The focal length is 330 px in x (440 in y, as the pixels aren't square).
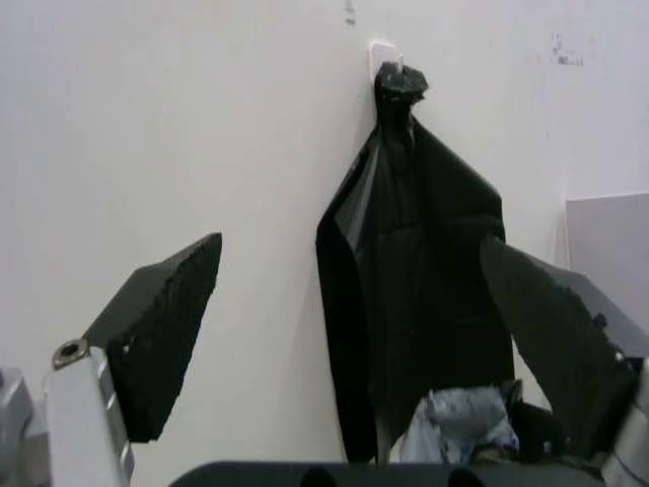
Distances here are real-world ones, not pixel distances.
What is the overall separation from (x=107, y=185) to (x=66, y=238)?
0.170 feet

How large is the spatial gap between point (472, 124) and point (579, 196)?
0.383m

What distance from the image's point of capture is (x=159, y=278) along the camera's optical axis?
3.53 inches

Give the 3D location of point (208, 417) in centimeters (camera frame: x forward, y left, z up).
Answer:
(36.5, 12.8, -14.2)

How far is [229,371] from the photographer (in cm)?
37.7

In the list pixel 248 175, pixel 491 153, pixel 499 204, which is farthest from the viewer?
pixel 491 153

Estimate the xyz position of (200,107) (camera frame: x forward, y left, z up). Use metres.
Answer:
(0.364, 0.137, 0.116)

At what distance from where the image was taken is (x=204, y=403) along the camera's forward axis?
14.31 inches

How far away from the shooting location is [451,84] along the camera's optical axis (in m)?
0.561

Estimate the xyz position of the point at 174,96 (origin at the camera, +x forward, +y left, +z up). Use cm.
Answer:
(35.2, 16.0, 12.1)

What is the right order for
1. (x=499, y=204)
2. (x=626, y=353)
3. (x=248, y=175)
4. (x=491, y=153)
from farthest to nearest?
(x=491, y=153) → (x=499, y=204) → (x=248, y=175) → (x=626, y=353)

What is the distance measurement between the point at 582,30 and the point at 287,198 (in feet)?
2.727

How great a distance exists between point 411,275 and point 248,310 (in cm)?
22.9

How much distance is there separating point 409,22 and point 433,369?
0.404 metres

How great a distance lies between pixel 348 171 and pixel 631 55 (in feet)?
3.221

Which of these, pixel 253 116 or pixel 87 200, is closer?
pixel 87 200

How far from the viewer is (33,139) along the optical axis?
295 millimetres

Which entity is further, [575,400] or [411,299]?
[411,299]

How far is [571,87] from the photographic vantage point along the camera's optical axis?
0.752m

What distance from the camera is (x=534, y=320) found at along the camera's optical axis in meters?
0.095

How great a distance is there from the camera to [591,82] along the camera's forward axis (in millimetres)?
799

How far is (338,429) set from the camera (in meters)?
0.445

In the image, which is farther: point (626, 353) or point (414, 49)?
point (414, 49)
